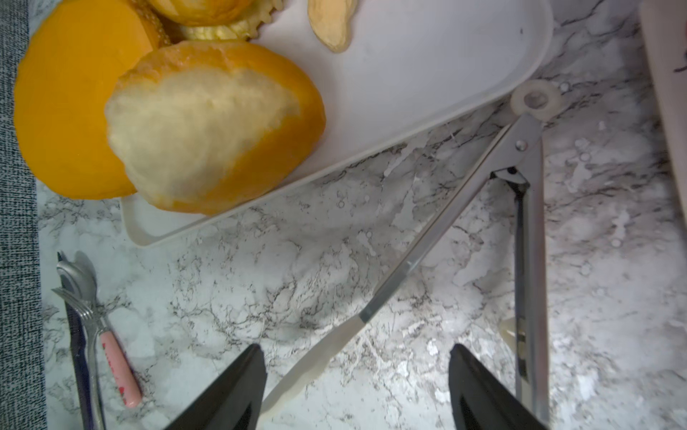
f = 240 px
The spot at (183, 119) closer than the spot at (313, 363)? Format: JSON

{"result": true}

Compare the depth of the spot at (599, 87) and the spot at (292, 294); which is closer to the camera? Format: JSON

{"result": "spot at (599, 87)"}

Compared with the spot at (375, 191), is the spot at (164, 355) farther from the camera? Format: JSON

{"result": true}

I'd like the distance from the camera to the spot at (447, 118). Use centimeters. Format: JSON

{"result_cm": 15.8}

How distant is the spot at (313, 363) from the spot at (164, 355), in centimeters? Format: JSON

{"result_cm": 16.9}

Could you tell me how far apart the spot at (447, 118) and the spot at (599, 87) really are, in centimeters? Format: JSON

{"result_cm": 8.0}

